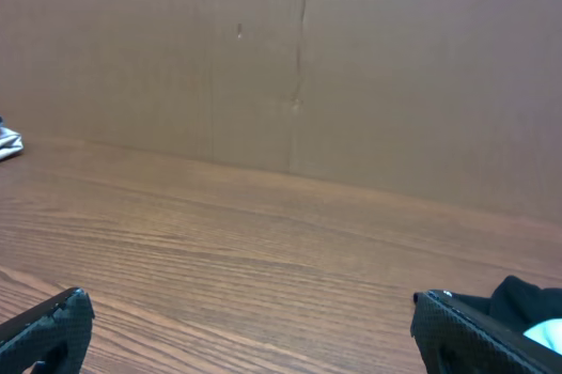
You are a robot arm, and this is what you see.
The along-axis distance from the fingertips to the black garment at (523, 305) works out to 0.186 meters.
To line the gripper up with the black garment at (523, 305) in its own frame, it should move 0.265 meters right and 0.181 meters down.
